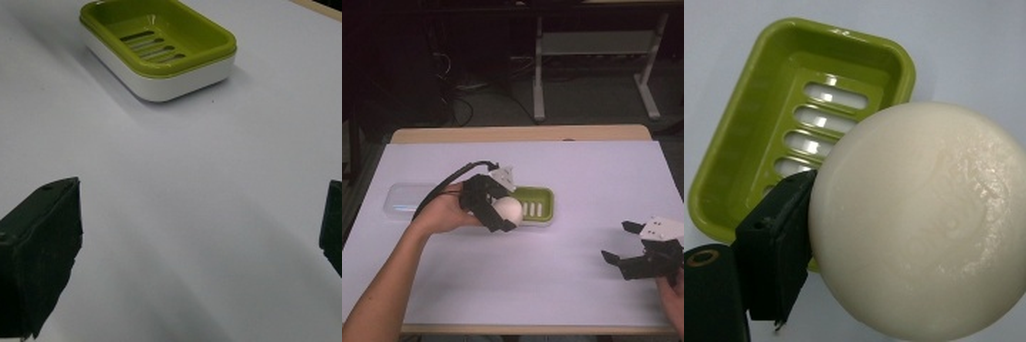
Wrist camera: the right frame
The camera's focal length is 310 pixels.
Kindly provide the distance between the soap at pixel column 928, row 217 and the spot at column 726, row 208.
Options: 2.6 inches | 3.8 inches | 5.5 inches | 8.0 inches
5.5 inches

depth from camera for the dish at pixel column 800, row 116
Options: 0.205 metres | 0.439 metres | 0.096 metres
0.205 metres

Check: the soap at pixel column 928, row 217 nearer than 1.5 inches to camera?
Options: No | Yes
No

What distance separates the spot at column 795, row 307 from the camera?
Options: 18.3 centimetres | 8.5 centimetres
18.3 centimetres

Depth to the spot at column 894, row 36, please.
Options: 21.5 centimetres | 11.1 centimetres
21.5 centimetres

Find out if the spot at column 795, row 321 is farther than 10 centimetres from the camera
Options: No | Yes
Yes

